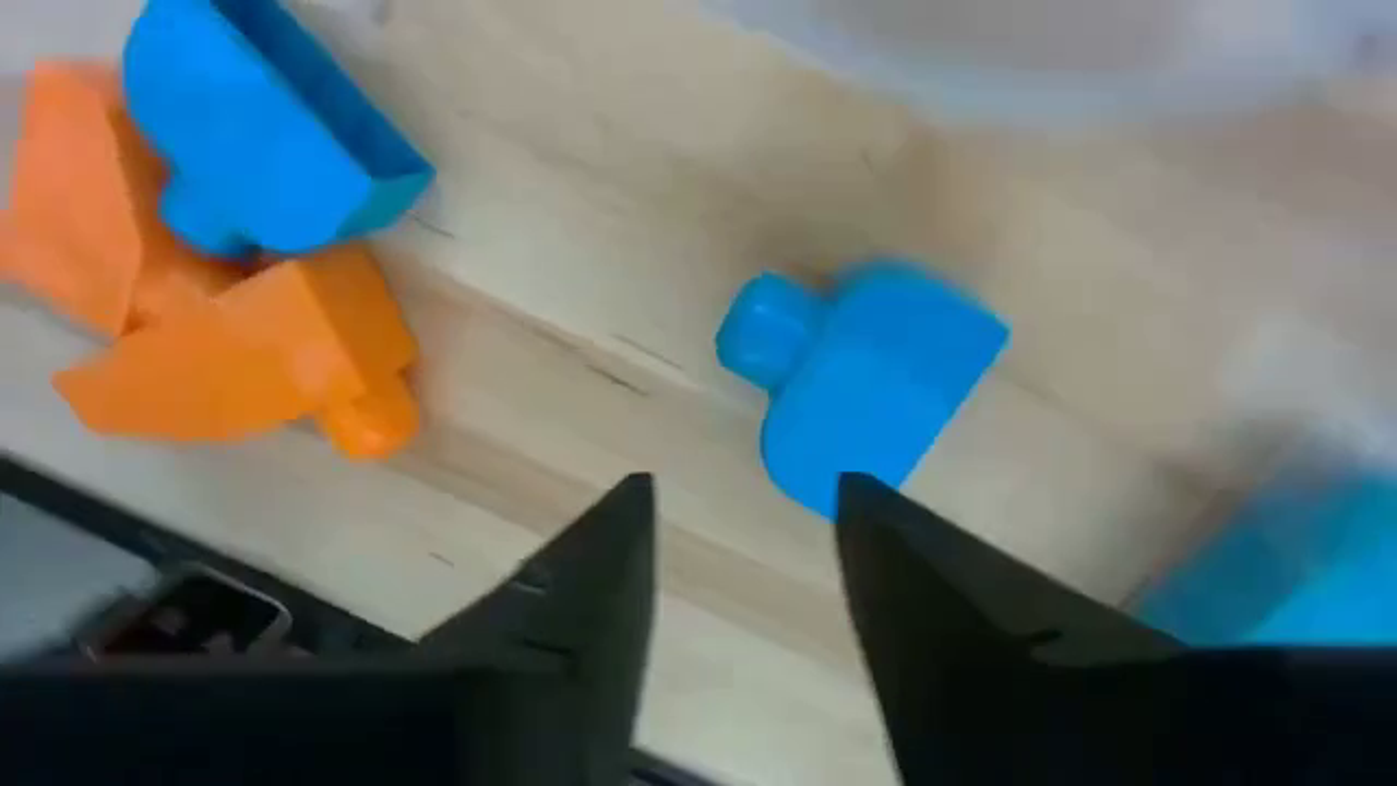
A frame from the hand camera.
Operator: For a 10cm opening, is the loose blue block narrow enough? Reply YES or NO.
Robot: YES.
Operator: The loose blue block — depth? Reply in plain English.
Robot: It's roughly 16.7cm from the lens.
